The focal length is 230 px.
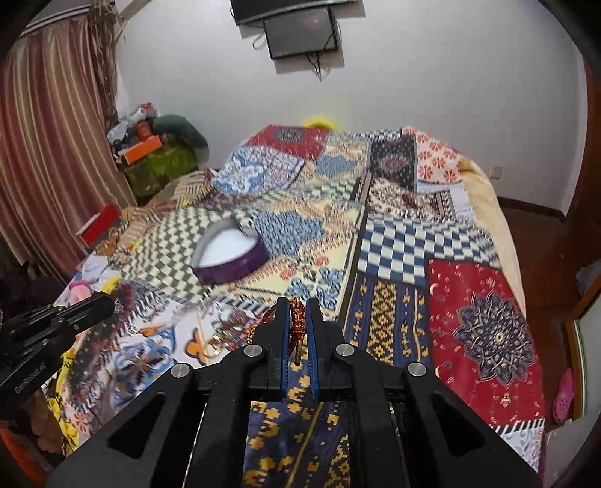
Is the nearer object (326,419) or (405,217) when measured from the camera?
(326,419)

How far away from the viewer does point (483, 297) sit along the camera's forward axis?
196mm

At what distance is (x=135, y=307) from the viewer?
0.843 feet

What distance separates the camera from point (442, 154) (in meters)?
0.50

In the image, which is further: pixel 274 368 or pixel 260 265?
pixel 260 265

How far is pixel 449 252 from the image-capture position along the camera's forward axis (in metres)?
0.26

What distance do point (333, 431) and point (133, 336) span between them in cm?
24.4

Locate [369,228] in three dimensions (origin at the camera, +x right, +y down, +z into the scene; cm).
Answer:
(9.5, -2.5, 27.7)

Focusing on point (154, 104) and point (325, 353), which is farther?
point (154, 104)

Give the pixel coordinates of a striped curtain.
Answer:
[49, 150]

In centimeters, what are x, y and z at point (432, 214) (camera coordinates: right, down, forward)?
(23.9, -5.8, 34.2)

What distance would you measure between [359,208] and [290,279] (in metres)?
0.17

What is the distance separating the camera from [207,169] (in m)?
1.02

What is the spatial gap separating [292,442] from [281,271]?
169 mm

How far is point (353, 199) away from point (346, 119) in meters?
1.10

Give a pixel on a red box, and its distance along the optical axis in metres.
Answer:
(100, 223), 0.935 metres

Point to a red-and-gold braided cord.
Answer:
(297, 321)

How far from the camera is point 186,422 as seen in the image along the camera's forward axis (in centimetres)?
5.0

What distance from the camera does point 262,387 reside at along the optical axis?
65 millimetres

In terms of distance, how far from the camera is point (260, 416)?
0.403ft

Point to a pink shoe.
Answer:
(565,394)

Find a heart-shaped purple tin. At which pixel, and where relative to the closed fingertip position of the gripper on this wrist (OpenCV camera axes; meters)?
[229,248], offset (-0.084, -0.037, 0.171)

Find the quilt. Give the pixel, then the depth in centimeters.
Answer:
(394, 244), 26.7 centimeters
